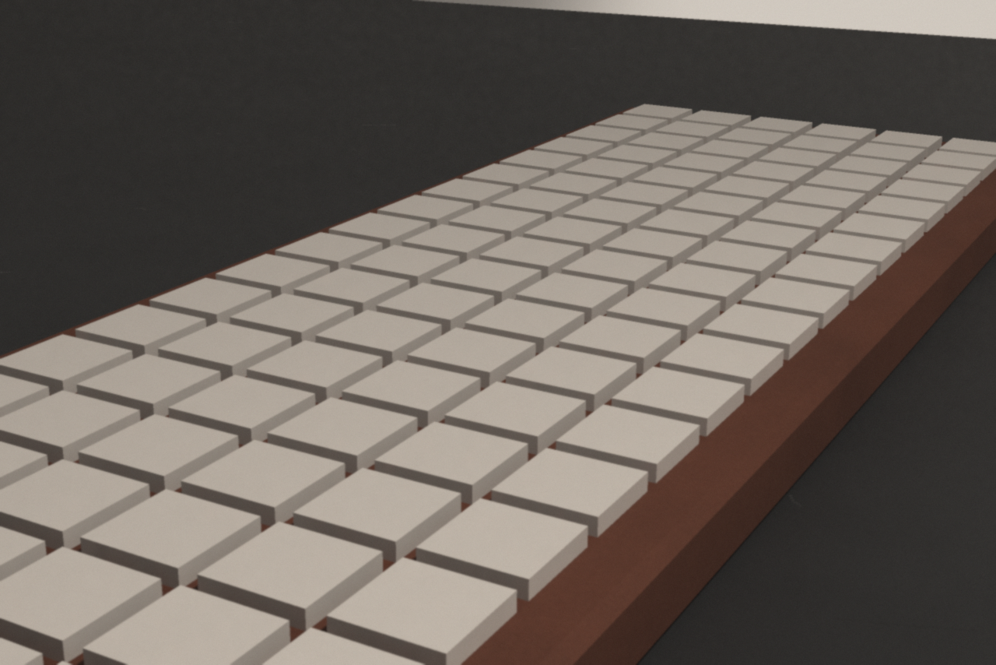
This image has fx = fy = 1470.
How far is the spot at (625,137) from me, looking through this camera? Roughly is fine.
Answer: Looks like 41 centimetres.
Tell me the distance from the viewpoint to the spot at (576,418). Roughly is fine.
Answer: I'd say 23 centimetres.
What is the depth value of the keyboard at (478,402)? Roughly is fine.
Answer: 23 centimetres from the camera.
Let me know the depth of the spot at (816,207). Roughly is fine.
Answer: 34 centimetres.
